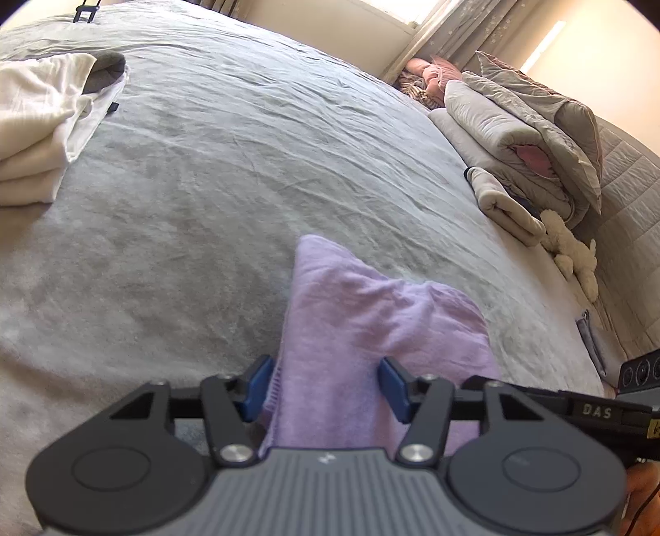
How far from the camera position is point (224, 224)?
190 mm

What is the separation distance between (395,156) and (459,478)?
50.2 cm

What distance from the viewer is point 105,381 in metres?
0.101

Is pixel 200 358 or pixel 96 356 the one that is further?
pixel 200 358

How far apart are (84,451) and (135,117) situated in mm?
289

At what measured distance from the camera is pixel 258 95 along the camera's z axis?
0.371m

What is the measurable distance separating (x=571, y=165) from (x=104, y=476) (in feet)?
3.257

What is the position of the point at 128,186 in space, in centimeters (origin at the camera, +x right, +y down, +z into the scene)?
(-13.4, -7.1, 16.7)

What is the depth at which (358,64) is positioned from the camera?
6.200 feet

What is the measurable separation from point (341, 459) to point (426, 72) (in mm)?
2182

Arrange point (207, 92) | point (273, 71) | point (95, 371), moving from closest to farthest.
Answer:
1. point (95, 371)
2. point (207, 92)
3. point (273, 71)

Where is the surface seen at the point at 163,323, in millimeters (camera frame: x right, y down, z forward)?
(-78, 15, 132)

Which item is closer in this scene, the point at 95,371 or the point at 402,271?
the point at 95,371

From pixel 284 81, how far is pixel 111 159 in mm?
439

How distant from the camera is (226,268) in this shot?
0.170 metres

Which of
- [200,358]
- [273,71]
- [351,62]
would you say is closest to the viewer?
[200,358]

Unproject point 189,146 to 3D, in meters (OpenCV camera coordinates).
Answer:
(-0.117, -0.123, 0.223)

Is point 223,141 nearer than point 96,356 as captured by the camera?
No

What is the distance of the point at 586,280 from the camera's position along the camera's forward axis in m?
0.677

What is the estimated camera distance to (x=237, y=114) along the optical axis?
0.304m

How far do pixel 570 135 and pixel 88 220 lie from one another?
44.25 inches

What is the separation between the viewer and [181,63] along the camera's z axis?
0.344 m

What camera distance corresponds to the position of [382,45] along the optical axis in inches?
69.53
